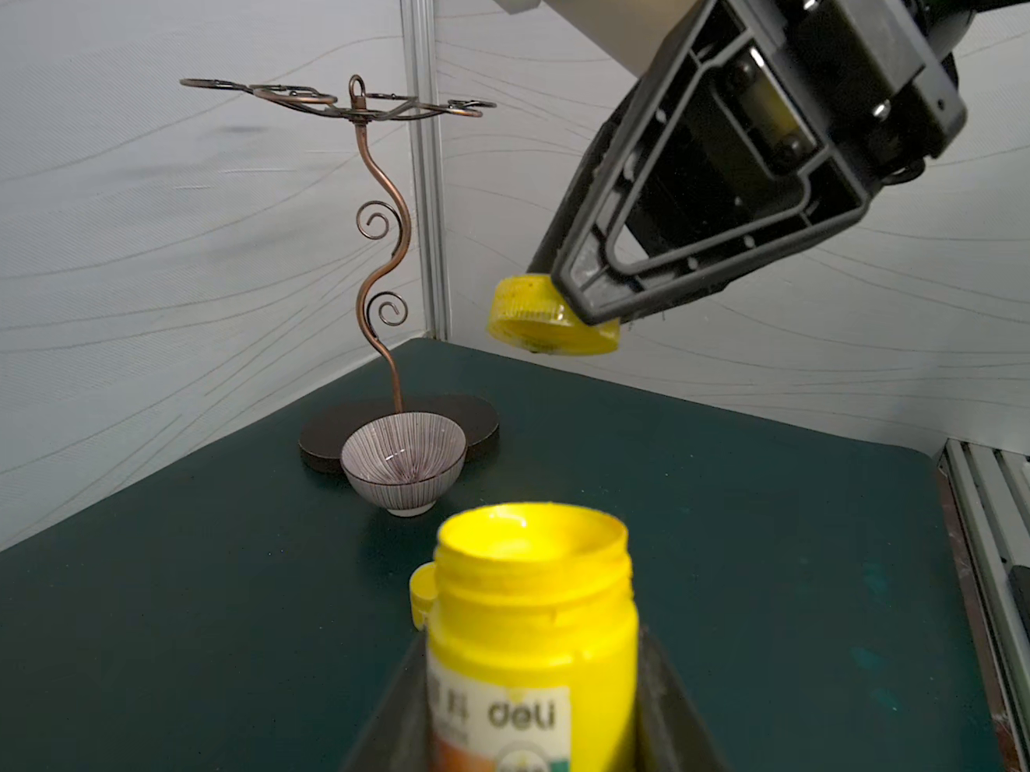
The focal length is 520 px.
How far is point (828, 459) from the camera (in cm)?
55.9
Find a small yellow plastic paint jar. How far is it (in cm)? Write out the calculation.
Position in the image: (531, 653)
Endpoints: (428, 668), (636, 668)
Apparent span = 636 − 428 = 208 px
Physical span ≈ 2.9 cm
Distance from the camera = focal length × physical span / apparent span = 520 × 2.9 / 208 = 7.2 cm
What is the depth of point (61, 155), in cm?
43.3
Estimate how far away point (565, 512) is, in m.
0.09
